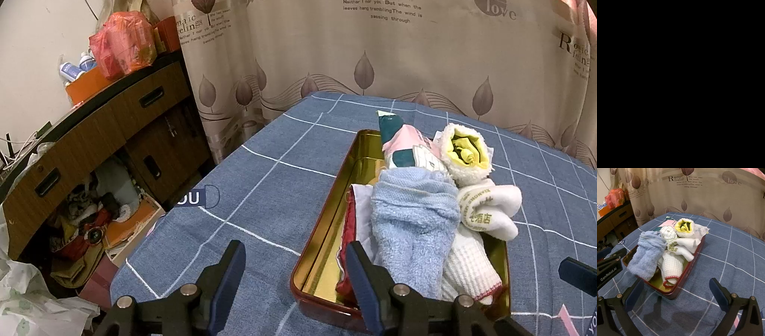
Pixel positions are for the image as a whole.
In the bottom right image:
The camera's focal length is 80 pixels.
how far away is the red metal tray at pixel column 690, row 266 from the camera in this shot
approximately 17.8 cm
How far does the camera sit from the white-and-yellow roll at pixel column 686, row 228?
approximately 19.4 cm
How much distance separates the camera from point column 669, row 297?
approximately 14.0 cm
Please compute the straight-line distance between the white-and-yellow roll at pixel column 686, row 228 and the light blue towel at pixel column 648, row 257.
approximately 11.4 cm
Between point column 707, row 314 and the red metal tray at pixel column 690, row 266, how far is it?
approximately 11.6 cm
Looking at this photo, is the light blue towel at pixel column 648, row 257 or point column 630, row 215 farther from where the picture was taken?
point column 630, row 215
